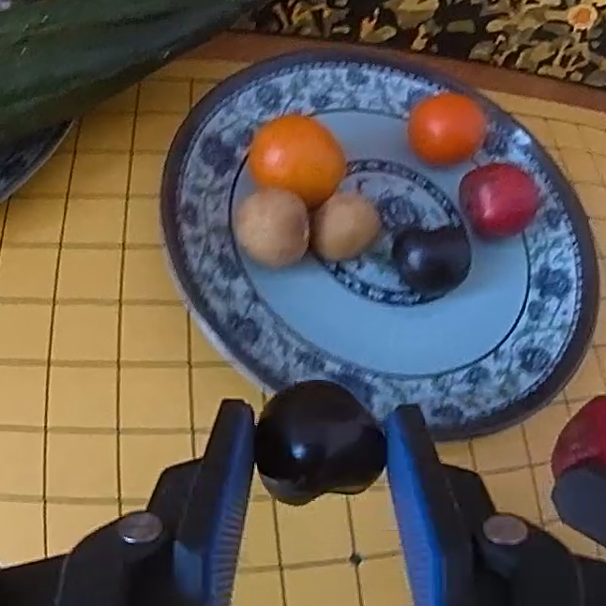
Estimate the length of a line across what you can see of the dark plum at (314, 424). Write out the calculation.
Physical span ≈ 2.5 cm
Opposite edges: (306, 380), (329, 494)
Apparent span = √((329 - 306)² + (494 - 380)²) = 116 px
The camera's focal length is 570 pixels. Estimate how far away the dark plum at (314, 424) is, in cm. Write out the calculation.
Depth = focal length × physical span / apparent span = 570 × 2.5 / 116 = 12.3 cm
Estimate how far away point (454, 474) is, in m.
0.093
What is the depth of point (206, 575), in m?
0.072
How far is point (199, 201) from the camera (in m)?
0.202
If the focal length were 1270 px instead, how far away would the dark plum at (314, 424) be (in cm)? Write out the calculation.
Depth = focal length × physical span / apparent span = 1270 × 2.5 / 116 = 27.4 cm
